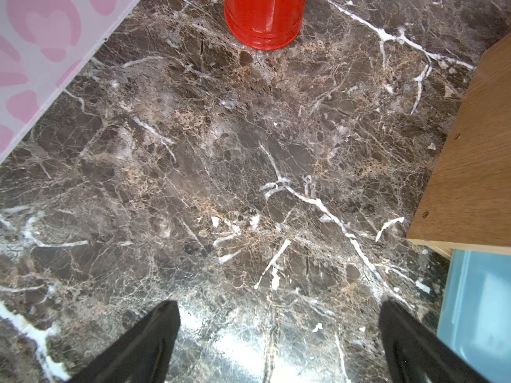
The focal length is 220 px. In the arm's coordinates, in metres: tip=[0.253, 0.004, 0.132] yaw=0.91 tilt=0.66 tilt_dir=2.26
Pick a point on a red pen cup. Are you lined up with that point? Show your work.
Red pen cup: pixel (264, 23)
Spot straight below the gripper: (258, 267)
Offset right in the image ≈ 0.001 m
Offset up in the image ≈ 0.228 m
Image right, in the arm's axes = (cos(yaw), sin(yaw)) = (cos(0.91), sin(0.91)) = (0.614, 0.790)
Image up, in the arm's axes = (-sin(yaw), cos(yaw)) = (-0.790, 0.614)
Move = offset right × image right + offset up × image up = 0.001 × (0.614, 0.790) + 0.228 × (-0.790, 0.614) = (-0.180, 0.141) m
New position = tip + move = (0.253, 0.004) + (-0.180, 0.141) = (0.073, 0.145) m
Distance to move = √((-0.180)² + 0.141²) = 0.229 m
Lined up (within 0.02 m)? 0.229 ≥ 0.02, so no
